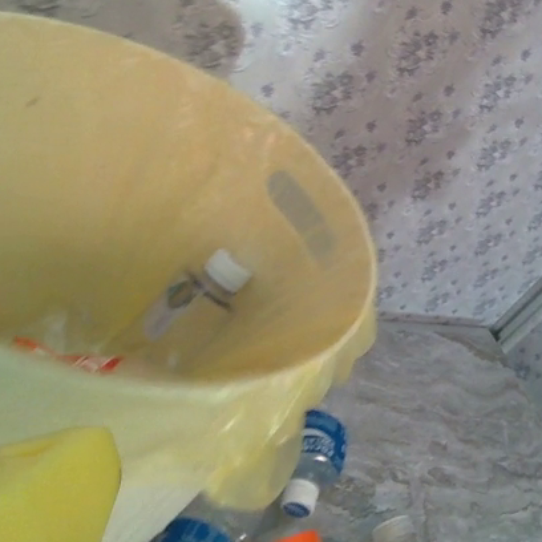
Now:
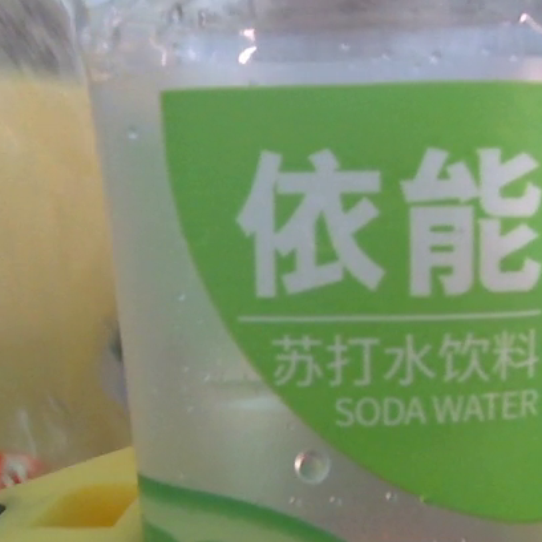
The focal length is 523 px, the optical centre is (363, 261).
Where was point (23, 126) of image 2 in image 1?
[202, 112]
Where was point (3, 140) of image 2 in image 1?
[182, 114]
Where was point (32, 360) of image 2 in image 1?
[93, 276]
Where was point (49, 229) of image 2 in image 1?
[170, 185]
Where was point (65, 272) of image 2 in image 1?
[161, 221]
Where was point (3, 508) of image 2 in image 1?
on the gripper
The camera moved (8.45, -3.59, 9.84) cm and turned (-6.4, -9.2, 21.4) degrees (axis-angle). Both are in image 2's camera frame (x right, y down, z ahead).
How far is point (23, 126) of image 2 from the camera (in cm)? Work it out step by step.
Match in image 1: (202, 112)
Lens distortion: too large to triangulate
Estimated depth ~ 26.7 cm
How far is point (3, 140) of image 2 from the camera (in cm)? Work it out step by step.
Match in image 1: (182, 114)
Lens distortion: too large to triangulate
Estimated depth ~ 27.0 cm
